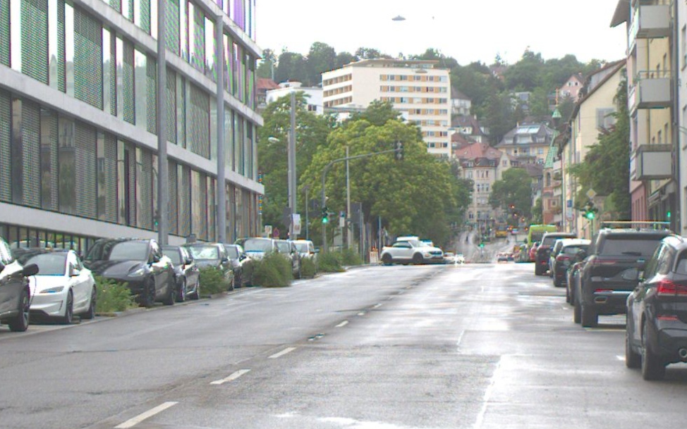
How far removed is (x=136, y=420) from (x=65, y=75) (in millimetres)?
51036

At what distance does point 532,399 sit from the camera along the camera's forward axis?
2305 cm

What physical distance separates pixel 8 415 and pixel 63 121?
162 ft

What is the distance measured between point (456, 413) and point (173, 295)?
3533 cm

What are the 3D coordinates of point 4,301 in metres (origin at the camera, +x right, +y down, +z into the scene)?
(-5.50, 1.40, 39.14)

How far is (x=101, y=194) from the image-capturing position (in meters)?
76.4

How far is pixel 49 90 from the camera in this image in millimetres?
66551

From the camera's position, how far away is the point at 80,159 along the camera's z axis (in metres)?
72.4

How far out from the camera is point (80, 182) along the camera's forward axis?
72319mm

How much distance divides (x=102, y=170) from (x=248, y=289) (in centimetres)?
990

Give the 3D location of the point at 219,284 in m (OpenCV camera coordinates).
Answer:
(-3.43, 1.93, 66.91)

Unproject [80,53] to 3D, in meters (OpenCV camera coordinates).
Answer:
(-7.95, -4.82, 73.14)

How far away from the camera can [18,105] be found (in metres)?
64.2

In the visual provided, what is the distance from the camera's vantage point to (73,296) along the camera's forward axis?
45.5 m

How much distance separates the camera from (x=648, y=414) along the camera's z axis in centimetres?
2123

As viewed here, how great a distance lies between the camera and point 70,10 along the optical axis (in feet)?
235
